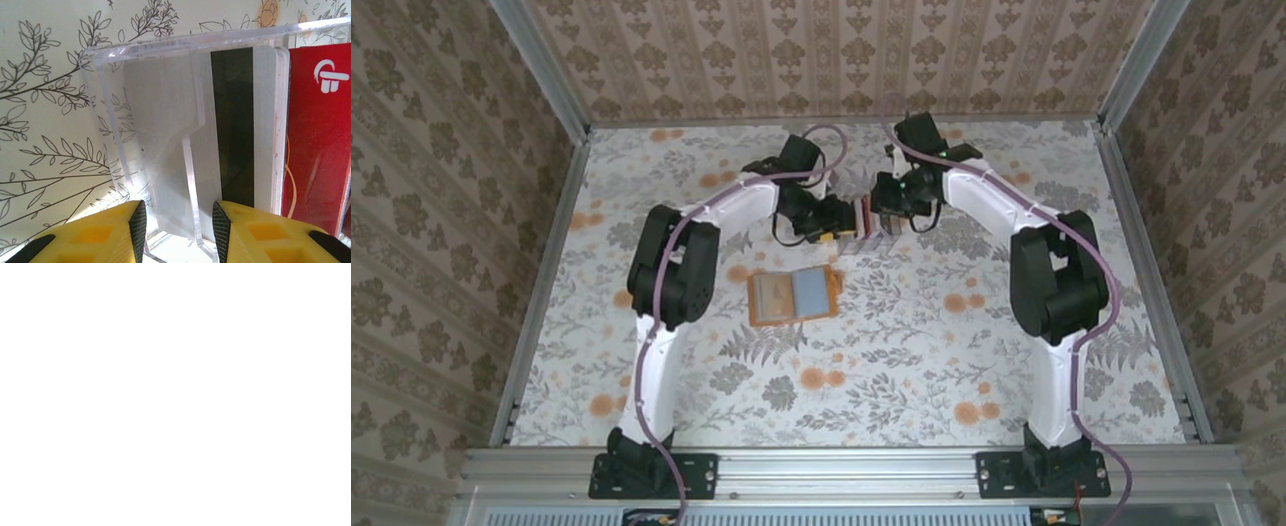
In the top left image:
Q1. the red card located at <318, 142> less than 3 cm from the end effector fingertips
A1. No

